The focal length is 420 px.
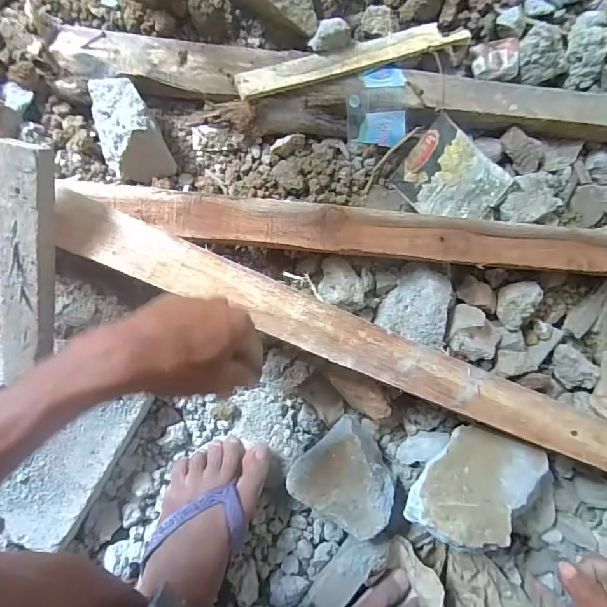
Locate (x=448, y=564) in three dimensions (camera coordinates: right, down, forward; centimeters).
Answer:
(18.1, 32.5, 52.5)

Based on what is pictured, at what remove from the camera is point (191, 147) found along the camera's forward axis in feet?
1.81

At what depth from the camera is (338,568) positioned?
1.674 ft

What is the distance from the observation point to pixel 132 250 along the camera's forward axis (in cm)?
40.9

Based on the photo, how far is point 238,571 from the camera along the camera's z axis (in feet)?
1.66

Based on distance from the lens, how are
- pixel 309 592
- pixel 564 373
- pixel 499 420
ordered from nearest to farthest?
pixel 499 420 → pixel 309 592 → pixel 564 373

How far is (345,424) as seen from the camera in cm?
48.9

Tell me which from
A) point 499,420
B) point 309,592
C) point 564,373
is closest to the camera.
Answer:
point 499,420

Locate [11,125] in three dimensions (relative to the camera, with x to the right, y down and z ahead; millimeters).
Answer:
(-342, -208, 493)

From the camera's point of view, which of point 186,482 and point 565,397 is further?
point 565,397

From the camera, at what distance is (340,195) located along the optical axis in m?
0.55

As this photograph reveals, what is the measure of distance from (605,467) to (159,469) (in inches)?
20.16

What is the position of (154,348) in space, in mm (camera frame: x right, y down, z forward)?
(-97, 29, 273)

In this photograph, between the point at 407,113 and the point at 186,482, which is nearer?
the point at 186,482

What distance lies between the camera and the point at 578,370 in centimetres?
56.0

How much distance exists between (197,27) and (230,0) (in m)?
0.06

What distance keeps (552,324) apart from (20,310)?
2.085 ft

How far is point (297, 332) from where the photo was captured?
0.43 m

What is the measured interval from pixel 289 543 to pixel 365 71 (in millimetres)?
596

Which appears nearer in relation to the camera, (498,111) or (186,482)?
(186,482)

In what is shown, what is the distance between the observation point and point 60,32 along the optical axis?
20.08 inches

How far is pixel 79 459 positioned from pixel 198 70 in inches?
18.78

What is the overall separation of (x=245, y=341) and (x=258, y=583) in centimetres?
37.3
